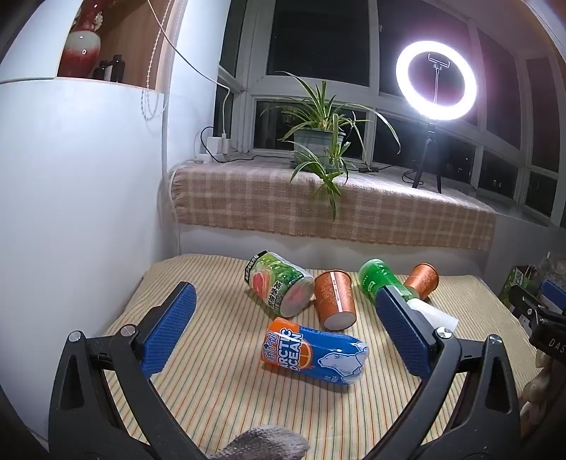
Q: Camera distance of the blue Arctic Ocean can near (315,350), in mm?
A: Depth: 220 millimetres.
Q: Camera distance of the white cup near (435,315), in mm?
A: Depth: 249 millimetres.
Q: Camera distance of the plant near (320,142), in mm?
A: Depth: 542 millimetres.
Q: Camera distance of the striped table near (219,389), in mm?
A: Depth: 204 millimetres.
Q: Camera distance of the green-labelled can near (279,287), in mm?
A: Depth: 315 millimetres.
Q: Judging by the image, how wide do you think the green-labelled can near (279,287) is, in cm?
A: About 7.9 centimetres, judging by the image.
